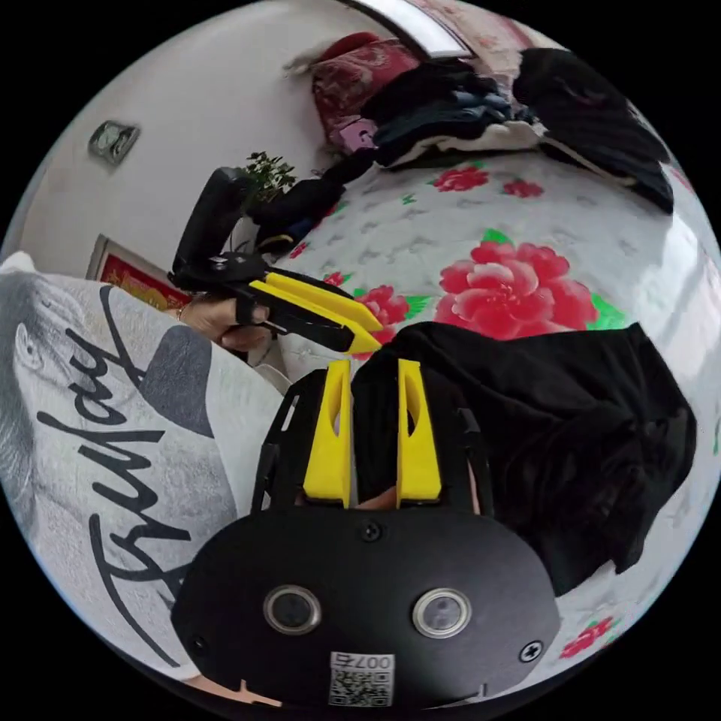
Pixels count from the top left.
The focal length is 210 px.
Are the camera and the surface at (386, 191) separated by more than 10 inches? -> Yes
Are the camera and the surface at (486, 235) separated by more than 7 inches? -> Yes
Are the camera and the surface at (441, 192) separated by more than 7 inches? -> Yes
Are the camera and the surface at (381, 234) separated by more than 30 inches? -> No
